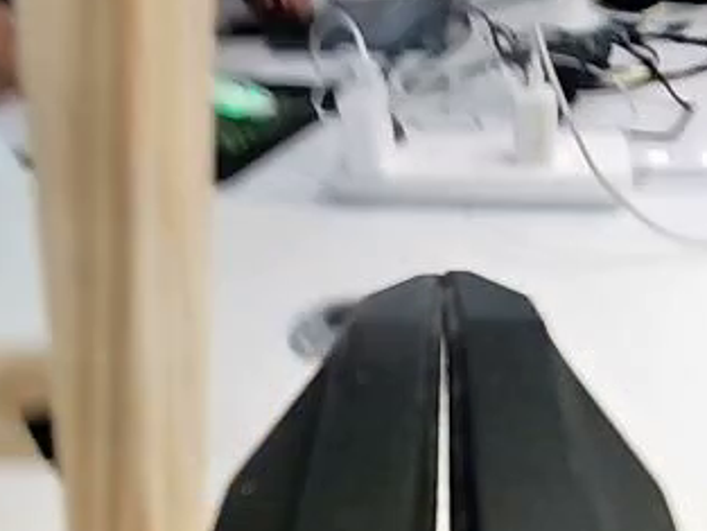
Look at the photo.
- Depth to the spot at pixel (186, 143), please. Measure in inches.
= 4.8
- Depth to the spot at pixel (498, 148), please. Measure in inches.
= 20.5
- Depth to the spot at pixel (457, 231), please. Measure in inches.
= 18.5
